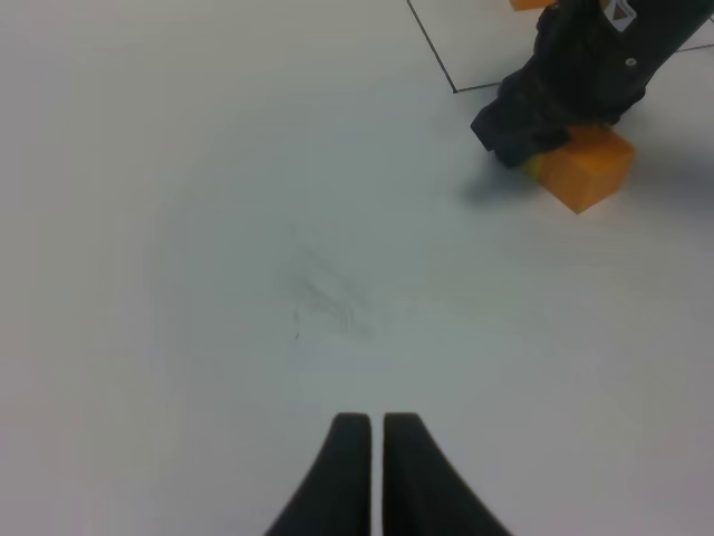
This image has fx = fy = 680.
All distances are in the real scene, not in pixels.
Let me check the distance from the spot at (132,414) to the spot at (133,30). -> Just about 32 cm.
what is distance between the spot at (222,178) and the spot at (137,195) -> Straight line: 5 cm.
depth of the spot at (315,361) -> Looks like 36 cm.
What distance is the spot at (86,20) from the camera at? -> Roughly 54 cm.
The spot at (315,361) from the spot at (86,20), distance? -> Best guess: 36 cm.
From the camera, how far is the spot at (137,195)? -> Approximately 43 cm.
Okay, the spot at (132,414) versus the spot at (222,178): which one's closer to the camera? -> That would be the spot at (132,414).
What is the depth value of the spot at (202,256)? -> 40 cm or so.
